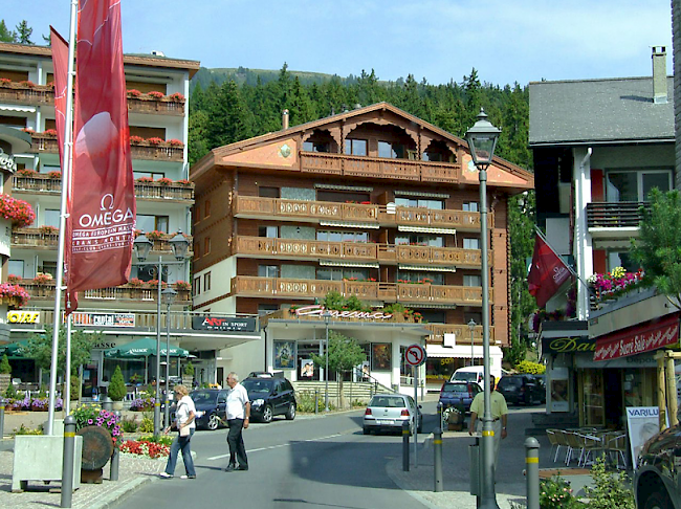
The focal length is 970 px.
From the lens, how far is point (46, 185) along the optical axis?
5159cm

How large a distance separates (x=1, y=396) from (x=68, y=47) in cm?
2123

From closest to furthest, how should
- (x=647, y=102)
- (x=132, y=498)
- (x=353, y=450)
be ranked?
1. (x=132, y=498)
2. (x=353, y=450)
3. (x=647, y=102)

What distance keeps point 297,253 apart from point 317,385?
981cm

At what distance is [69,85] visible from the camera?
15.8 metres

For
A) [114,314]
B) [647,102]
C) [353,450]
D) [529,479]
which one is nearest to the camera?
[529,479]

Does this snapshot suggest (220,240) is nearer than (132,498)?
No

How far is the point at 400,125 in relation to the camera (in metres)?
60.7

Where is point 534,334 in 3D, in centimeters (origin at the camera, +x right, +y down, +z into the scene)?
(770, 318, 3862)

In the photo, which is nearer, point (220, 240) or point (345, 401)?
point (345, 401)

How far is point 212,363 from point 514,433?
25.5m

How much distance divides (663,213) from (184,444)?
29.8 feet

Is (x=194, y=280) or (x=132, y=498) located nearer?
(x=132, y=498)

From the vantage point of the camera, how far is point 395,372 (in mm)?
55062

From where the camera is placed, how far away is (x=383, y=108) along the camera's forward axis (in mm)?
60344

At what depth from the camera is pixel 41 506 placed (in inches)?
495

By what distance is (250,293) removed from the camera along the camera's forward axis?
181 feet

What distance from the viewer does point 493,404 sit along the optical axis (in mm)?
16469

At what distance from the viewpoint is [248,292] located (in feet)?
181

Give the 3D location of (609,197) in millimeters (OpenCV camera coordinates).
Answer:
(8187, -1740, 29688)

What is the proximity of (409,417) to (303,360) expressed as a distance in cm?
2105

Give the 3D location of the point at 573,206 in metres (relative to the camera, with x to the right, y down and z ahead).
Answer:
(7.30, -1.49, 30.53)

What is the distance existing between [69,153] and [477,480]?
314 inches
